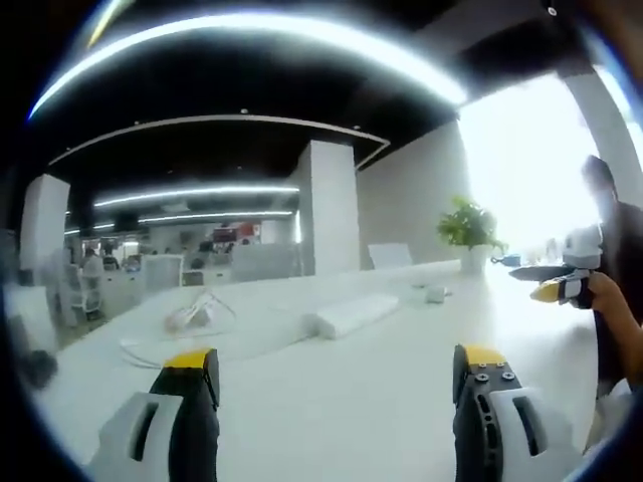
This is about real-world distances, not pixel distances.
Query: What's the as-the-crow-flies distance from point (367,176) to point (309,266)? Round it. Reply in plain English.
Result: Straight-line distance, point (367,176) to point (309,266): 2.2 m.
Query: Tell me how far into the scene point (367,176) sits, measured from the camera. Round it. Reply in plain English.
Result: The distance from the camera to point (367,176) is 4.0 m.
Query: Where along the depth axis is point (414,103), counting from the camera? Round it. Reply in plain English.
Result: Looking through the camera, point (414,103) is about 2.0 m away.
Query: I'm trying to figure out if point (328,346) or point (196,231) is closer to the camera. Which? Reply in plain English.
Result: Comparing point (328,346) with point (196,231), the nearer to the camera is point (328,346).
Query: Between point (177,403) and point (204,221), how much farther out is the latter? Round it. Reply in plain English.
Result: Depth-wise, point (204,221) exceeds point (177,403) by 4.0 m.
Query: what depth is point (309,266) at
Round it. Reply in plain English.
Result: Point (309,266) has a depth from the camera of 3.1 m.
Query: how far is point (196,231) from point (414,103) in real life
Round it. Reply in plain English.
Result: Taking depth into account, point (414,103) and point (196,231) are 4.7 m apart.
